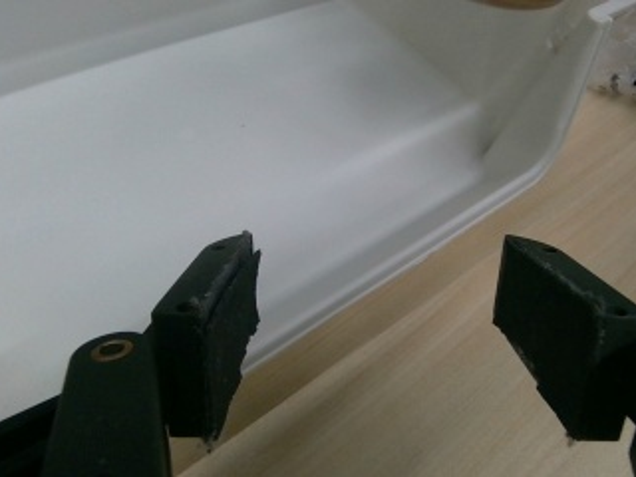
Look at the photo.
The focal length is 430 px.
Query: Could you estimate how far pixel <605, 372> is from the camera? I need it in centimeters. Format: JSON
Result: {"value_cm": 7.0}
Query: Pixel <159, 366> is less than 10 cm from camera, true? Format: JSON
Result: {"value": true}
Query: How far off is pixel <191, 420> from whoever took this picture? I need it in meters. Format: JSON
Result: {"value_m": 0.072}
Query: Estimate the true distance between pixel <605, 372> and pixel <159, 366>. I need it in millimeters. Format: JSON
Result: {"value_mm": 74}
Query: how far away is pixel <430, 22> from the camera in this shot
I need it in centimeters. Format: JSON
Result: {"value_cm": 22.7}
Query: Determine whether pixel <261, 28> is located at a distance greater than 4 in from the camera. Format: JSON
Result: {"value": true}
